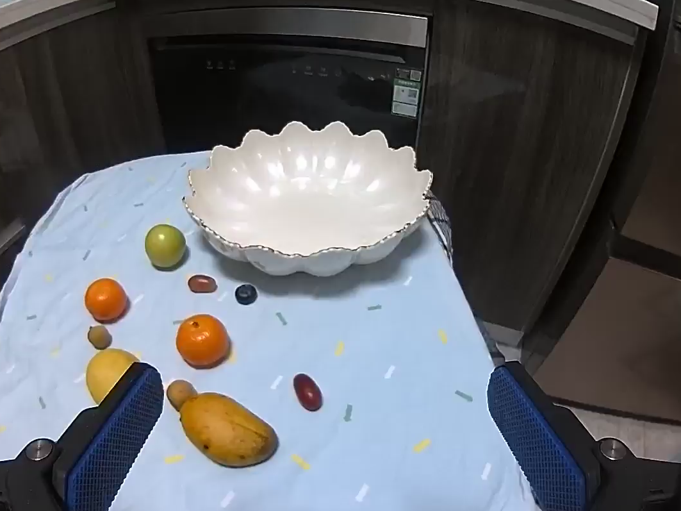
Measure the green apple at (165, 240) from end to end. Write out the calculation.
Physical span: about 4.9 cm
Opposite edges: (165, 224), (165, 268)
Apparent span = 268 - 224 = 44 px
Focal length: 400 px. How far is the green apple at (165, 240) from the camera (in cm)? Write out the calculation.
Depth = focal length * physical span / apparent span = 400 * 4.9 / 44 = 44.5 cm
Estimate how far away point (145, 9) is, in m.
0.664
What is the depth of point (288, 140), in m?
0.551
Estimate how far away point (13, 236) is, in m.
0.589
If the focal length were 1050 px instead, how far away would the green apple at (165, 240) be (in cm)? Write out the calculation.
Depth = focal length * physical span / apparent span = 1050 * 4.9 / 44 = 116.9 cm
